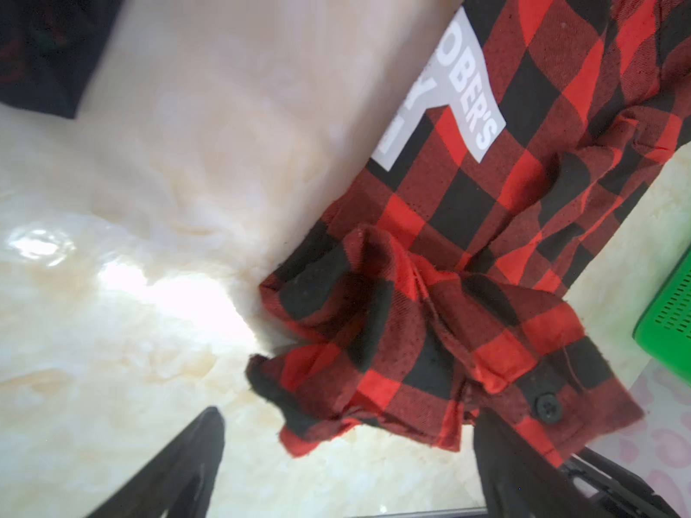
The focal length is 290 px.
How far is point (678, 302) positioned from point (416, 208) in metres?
0.50

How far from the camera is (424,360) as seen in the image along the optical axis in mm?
147

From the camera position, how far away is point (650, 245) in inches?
14.41

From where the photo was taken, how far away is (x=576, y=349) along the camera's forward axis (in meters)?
0.15

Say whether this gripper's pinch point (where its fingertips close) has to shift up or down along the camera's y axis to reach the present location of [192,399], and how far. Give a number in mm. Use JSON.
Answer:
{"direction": "down", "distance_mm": 23}

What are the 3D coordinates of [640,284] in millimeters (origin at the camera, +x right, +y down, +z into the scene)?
(408, 33, 397)

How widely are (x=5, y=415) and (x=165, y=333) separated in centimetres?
6.8

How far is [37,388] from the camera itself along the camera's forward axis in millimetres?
128

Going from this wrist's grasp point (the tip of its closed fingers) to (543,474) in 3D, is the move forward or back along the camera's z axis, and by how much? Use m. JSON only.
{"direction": "back", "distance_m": 0.030}

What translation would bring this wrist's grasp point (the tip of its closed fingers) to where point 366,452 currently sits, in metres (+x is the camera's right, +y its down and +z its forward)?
(0.018, 0.107, 0.158)

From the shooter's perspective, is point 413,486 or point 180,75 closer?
point 180,75

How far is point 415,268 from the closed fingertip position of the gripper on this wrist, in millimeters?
78

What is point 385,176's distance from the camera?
6.06 inches

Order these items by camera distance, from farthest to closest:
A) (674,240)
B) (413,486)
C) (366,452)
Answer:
(674,240)
(413,486)
(366,452)

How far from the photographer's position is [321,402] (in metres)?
0.12

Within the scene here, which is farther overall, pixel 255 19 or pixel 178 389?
pixel 178 389

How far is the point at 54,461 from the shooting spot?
0.14m

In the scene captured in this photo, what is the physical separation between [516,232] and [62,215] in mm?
248

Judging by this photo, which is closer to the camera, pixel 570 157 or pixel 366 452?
pixel 570 157

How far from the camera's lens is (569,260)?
27.9cm

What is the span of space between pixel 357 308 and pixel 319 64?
11.2 cm

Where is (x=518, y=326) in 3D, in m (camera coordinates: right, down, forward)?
(0.096, 0.035, 0.159)

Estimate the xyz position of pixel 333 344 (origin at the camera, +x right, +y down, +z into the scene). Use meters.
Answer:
(-0.006, 0.039, 0.141)

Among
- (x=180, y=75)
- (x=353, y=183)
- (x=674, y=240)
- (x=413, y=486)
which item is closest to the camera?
(x=180, y=75)

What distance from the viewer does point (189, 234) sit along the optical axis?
134mm

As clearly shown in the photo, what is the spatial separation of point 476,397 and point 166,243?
6.74 inches

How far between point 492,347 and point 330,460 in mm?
165
